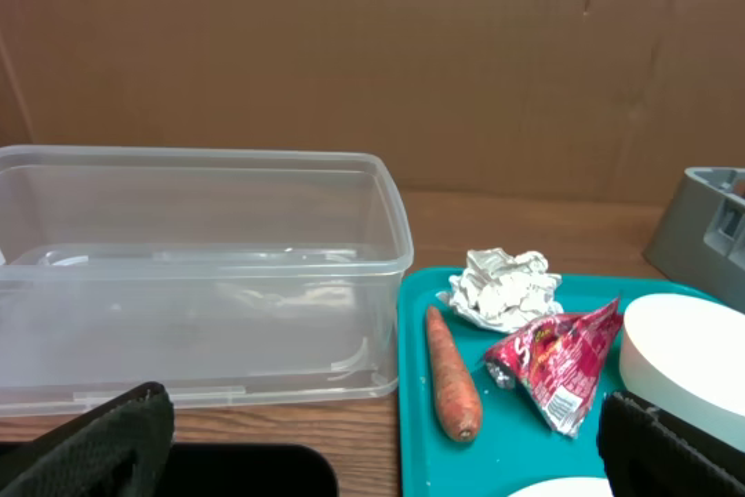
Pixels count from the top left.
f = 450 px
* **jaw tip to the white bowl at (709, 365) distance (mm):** 291
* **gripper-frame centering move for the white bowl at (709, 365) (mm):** 211 right; 123 down
